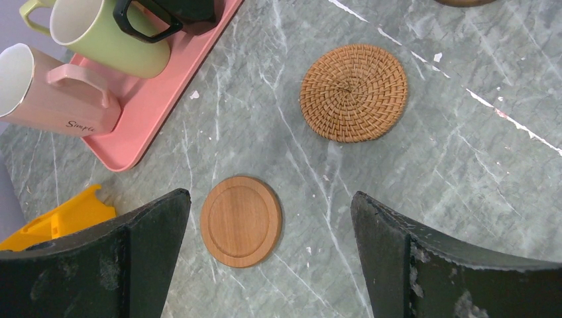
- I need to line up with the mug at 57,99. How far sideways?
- Close to 23 cm left.
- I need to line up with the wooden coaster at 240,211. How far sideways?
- Close to 3 cm left.
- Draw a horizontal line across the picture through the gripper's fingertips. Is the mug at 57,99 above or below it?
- The mug at 57,99 appears above the gripper's fingertips in the picture.
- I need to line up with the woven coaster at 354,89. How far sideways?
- Close to 7 cm right.
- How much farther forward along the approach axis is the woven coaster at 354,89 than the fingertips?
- The woven coaster at 354,89: 14 cm.
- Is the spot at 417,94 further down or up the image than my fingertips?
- In the image, the spot at 417,94 appears further up.
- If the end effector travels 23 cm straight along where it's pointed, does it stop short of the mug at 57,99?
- No.
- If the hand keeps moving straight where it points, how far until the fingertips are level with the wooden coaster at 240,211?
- Around 6 cm forward.
